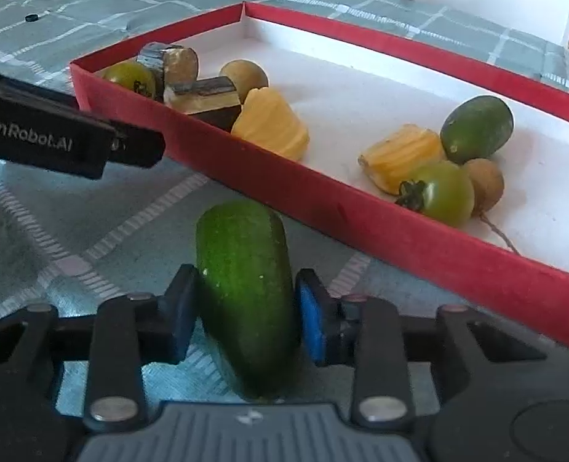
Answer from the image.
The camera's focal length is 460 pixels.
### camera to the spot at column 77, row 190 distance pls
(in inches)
8.4 in.

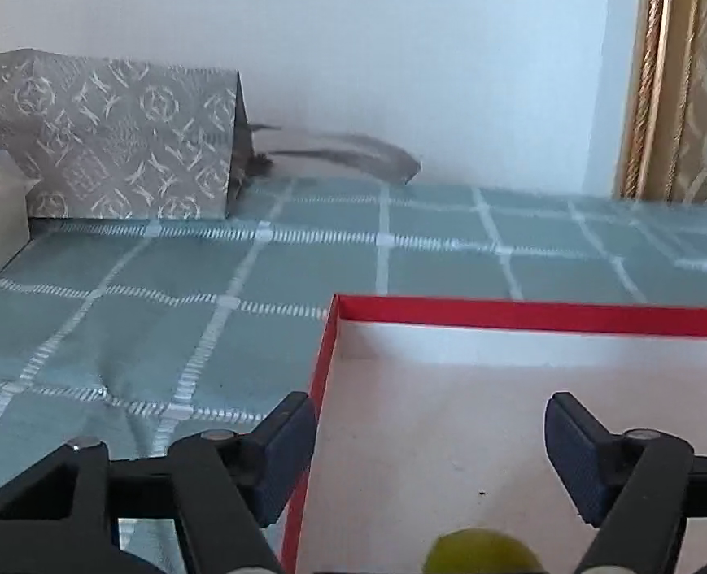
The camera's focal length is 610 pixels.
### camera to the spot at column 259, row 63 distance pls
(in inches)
28.0 in.

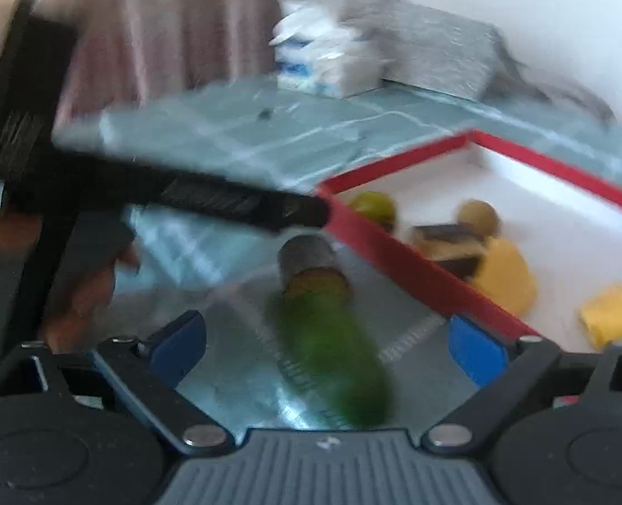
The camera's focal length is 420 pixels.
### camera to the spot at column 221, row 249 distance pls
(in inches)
11.1 in.

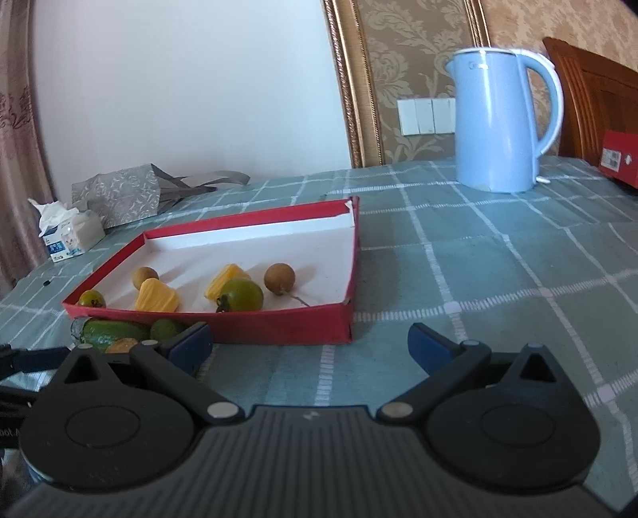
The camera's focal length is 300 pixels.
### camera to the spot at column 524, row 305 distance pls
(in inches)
7.1 in.

